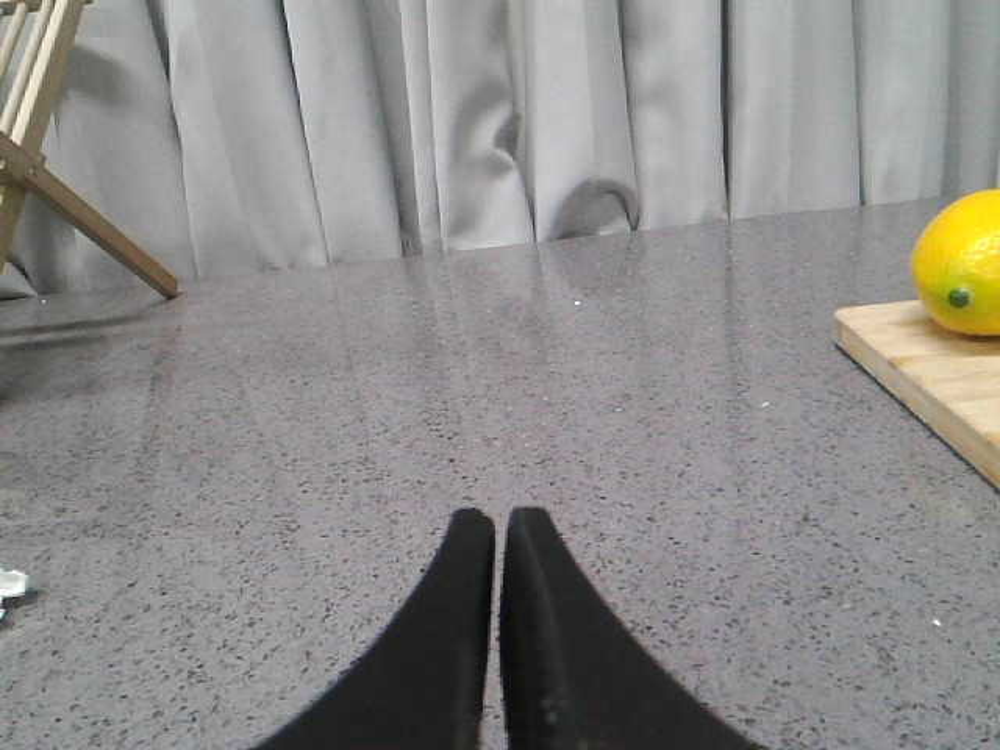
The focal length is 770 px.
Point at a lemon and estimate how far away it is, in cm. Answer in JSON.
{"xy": [957, 253], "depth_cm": 33.9}
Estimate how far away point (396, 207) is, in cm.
74.0
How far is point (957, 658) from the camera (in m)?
0.211
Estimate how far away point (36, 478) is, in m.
0.387
